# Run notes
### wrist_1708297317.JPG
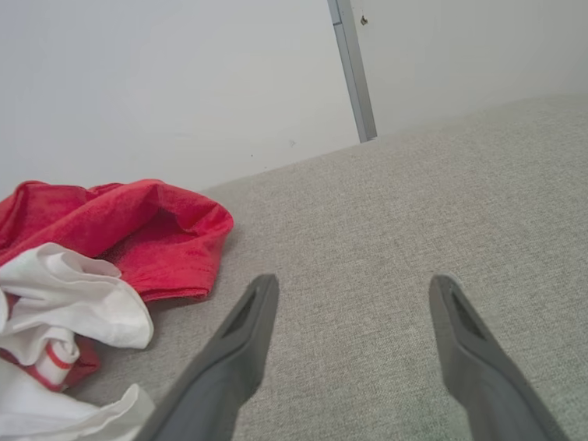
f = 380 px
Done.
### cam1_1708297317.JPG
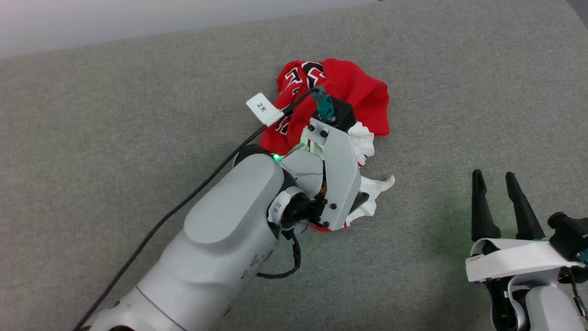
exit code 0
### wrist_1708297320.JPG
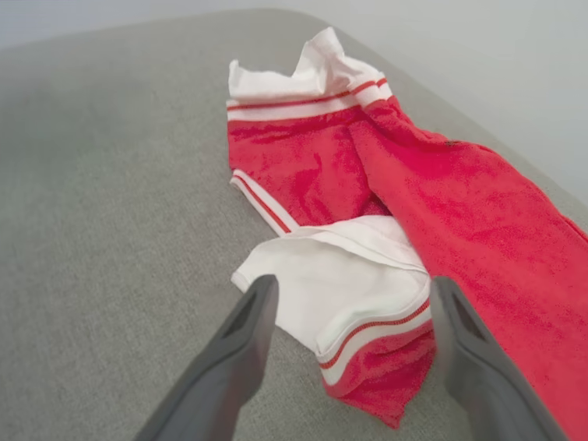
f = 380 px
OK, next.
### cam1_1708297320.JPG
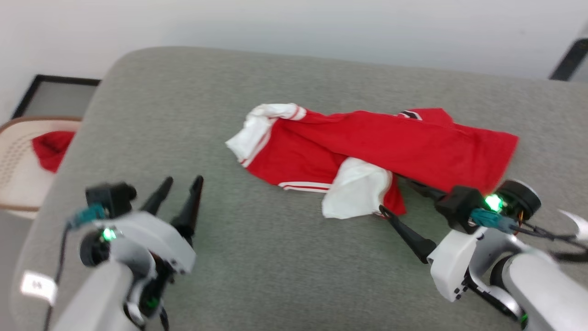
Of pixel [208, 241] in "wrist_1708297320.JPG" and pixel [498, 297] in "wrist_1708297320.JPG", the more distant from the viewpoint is pixel [208, 241] in "wrist_1708297320.JPG".
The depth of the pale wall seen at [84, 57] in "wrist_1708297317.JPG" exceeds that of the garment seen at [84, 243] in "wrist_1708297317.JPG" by 27.1 centimetres.
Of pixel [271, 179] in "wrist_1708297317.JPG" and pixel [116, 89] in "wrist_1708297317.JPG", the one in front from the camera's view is pixel [271, 179] in "wrist_1708297317.JPG".
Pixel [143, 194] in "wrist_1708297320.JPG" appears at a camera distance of 27.7 centimetres.
